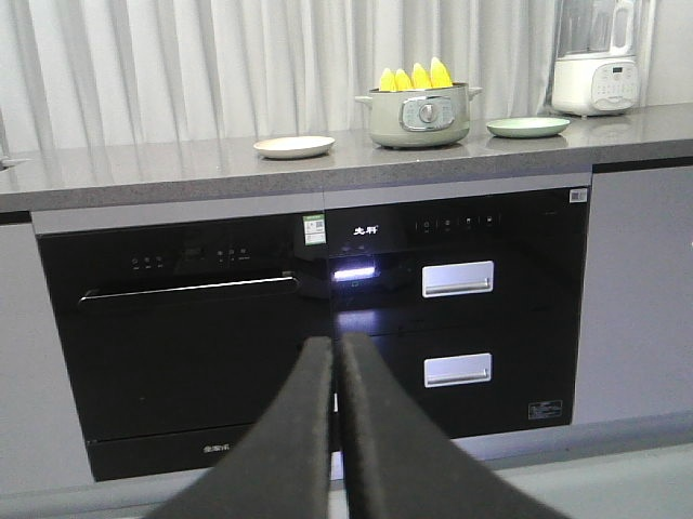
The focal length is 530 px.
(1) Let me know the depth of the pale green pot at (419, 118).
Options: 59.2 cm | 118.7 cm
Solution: 118.7 cm
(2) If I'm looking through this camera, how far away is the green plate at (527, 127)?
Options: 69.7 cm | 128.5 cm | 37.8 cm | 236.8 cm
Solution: 128.5 cm
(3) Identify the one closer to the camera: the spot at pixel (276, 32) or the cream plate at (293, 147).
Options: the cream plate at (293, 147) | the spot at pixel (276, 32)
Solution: the cream plate at (293, 147)
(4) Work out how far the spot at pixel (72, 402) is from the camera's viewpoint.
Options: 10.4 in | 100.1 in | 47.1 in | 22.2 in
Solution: 47.1 in
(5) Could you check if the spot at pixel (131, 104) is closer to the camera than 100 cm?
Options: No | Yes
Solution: No
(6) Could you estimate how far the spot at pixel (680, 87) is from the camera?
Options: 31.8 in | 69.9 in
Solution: 69.9 in
